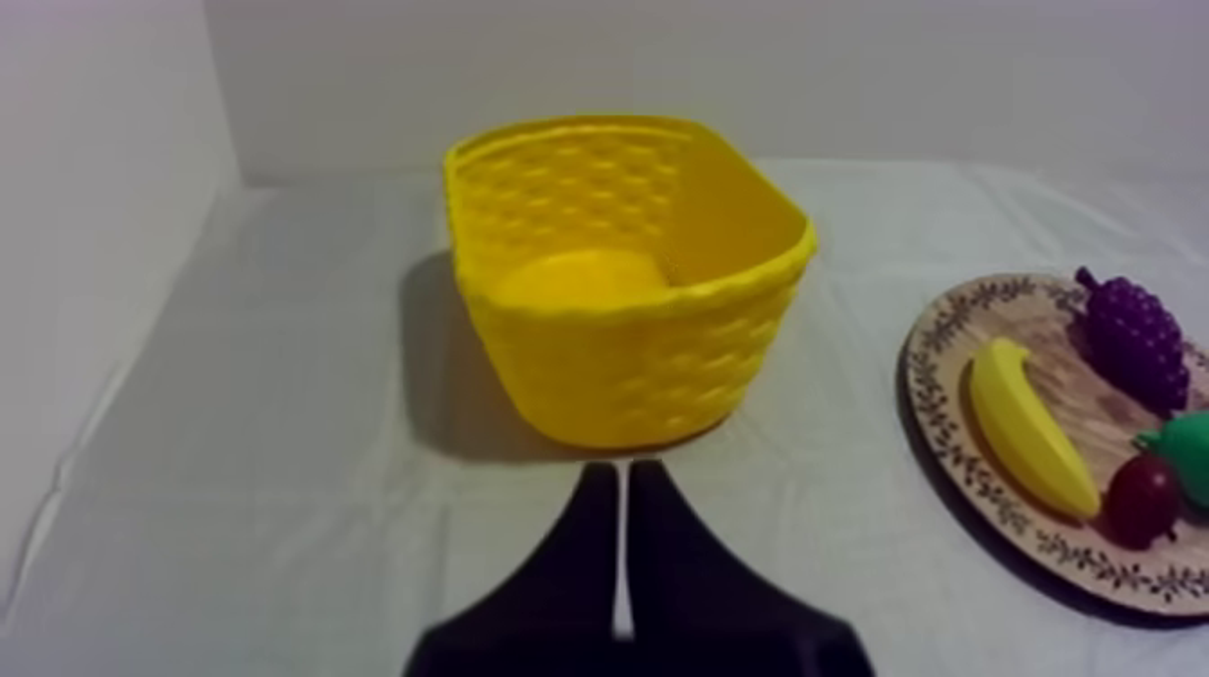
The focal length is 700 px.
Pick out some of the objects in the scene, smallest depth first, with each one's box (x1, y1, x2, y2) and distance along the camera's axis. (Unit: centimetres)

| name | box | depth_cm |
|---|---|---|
| round patterned plate | [901, 275, 1209, 618] | 28.5 |
| dark red toy fruit | [1105, 454, 1180, 549] | 29.6 |
| green toy fruit | [1135, 412, 1209, 510] | 32.8 |
| yellow toy banana | [970, 337, 1101, 520] | 34.0 |
| yellow plastic basket | [444, 115, 817, 448] | 34.3 |
| dark red toy fruit | [1076, 268, 1189, 418] | 40.0 |

